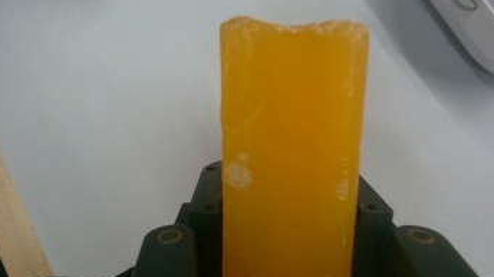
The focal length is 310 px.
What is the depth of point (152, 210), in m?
0.18
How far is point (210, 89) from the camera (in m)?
0.19
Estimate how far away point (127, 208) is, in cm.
17.8
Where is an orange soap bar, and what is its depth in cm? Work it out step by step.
Position in the image: (293, 66)
Edges: (223, 178), (358, 178)
Apparent size = 358 - 223 = 135 px
Real size ≈ 3.1 cm
Distance from the camera = focal length · real size / apparent size = 310 · 3.1 / 135 = 7.1 cm
